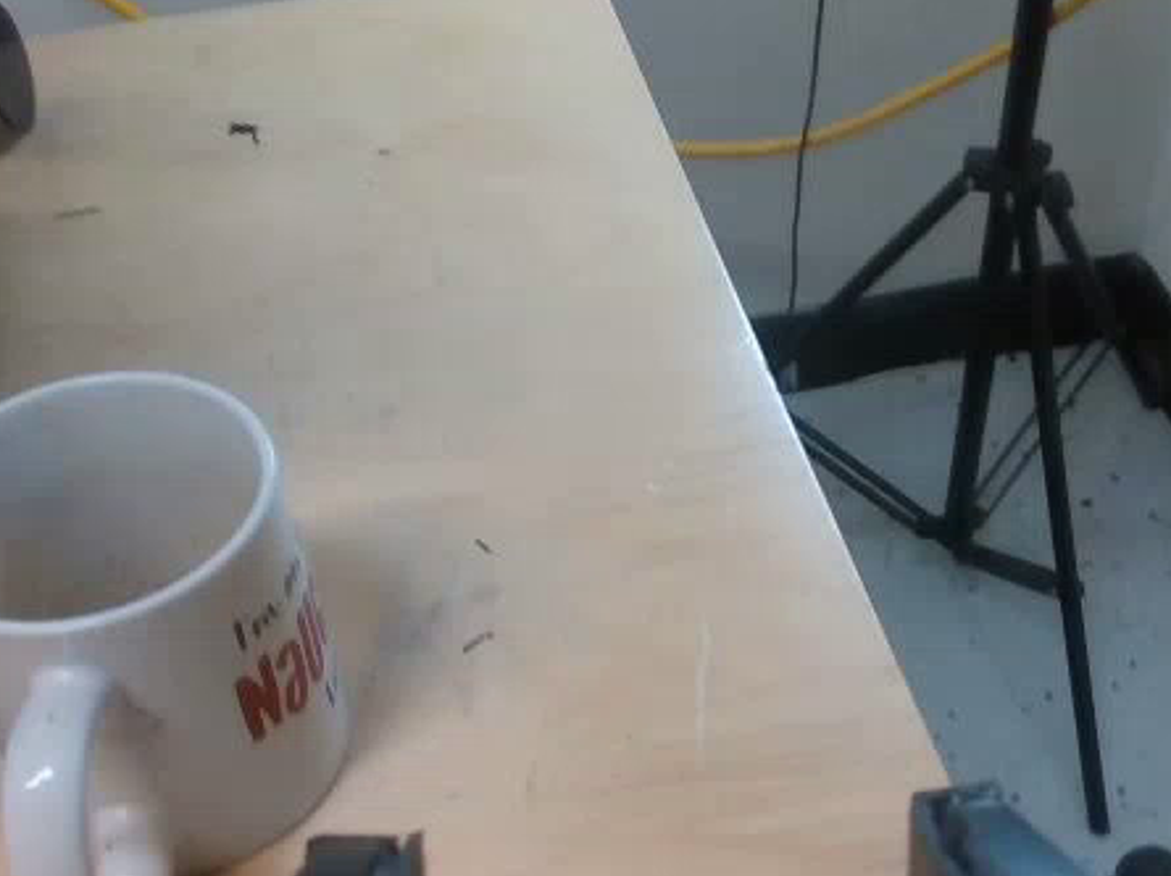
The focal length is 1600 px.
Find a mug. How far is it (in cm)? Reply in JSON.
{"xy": [111, 619], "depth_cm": 32.8}
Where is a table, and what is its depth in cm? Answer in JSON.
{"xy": [559, 435], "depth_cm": 50.6}
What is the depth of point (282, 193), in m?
0.608
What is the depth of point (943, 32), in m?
1.360
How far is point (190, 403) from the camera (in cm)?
38.2
